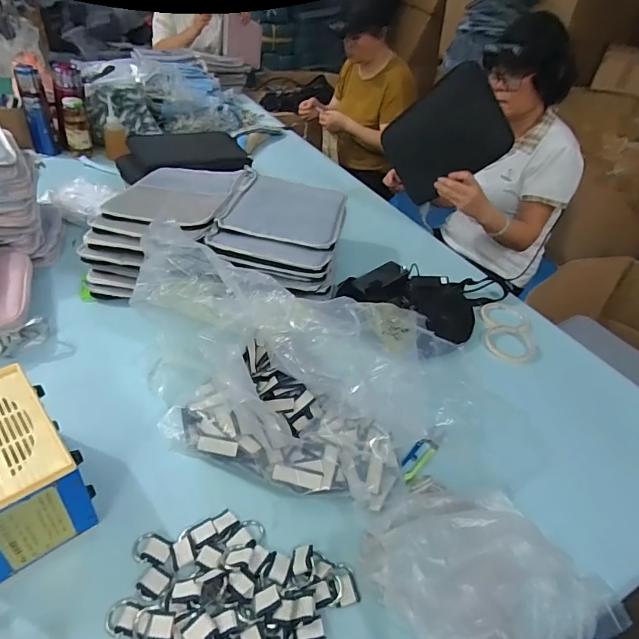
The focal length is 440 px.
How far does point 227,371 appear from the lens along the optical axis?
627mm

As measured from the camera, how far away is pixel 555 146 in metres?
1.177

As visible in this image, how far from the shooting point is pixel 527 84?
115.7 cm

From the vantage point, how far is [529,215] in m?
1.231

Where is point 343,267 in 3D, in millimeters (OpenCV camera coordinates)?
(55, -120, 1021)

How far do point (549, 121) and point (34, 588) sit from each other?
144.9cm

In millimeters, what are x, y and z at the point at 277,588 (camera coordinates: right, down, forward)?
(-45, 289, 475)

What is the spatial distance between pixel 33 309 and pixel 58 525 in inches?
18.09

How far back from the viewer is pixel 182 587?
1.512 feet

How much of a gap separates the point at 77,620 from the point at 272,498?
0.227 metres

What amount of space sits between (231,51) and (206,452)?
2.346 m

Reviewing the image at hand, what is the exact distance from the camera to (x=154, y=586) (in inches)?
18.25

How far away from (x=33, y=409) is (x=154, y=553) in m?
0.208

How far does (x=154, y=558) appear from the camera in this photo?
0.486m

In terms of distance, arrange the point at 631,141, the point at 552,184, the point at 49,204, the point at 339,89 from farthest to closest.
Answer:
the point at 631,141 > the point at 339,89 > the point at 552,184 > the point at 49,204

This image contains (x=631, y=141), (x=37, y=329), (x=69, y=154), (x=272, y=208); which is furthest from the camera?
(x=631, y=141)

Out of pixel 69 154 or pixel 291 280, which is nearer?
pixel 291 280

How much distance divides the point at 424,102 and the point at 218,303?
30.94 inches

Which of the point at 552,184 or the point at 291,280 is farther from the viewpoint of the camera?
the point at 552,184

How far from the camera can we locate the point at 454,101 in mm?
1013

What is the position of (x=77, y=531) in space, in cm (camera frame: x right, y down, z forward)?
(-26.4, 23.1, 48.2)

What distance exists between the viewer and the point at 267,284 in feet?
2.061
